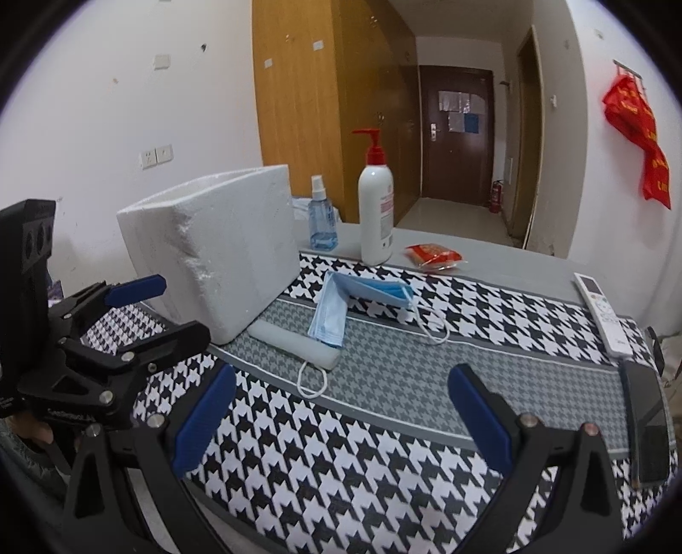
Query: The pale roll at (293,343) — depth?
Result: 24.5 cm
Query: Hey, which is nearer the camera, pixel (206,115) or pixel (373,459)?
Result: pixel (373,459)
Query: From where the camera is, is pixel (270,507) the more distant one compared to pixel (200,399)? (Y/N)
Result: Y
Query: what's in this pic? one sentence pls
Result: A gripper-mounted camera view of a table with a houndstooth cloth holding a white foam box, bottles, a face mask and a few other small items, in a room with a wooden cabinet and a dark door behind.
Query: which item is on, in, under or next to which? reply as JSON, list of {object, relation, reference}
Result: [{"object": "white foam box", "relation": "on", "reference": "table"}, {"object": "spray bottle", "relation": "next to", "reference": "white pump bottle"}, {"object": "blue face mask", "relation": "on", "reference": "houndstooth cloth"}, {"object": "grey roll-shaped object", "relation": "next to", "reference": "blue face mask"}, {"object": "white remote", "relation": "next to", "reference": "dark phone-like object"}]
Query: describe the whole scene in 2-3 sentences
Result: Black gripper fingers with blue pads reach over a table covered with a black, white and grey houndstooth cloth. On it are a white foam box, a pump bottle, a spray bottle, a red packet, a blue face mask, a grey roll-shaped object, a white remote and a dark phone-like object. Behind are white walls, a tall wooden cabinet, a dark brown door with papers on it, and red bags hanging on the right.
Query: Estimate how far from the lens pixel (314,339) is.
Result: 25.2 cm
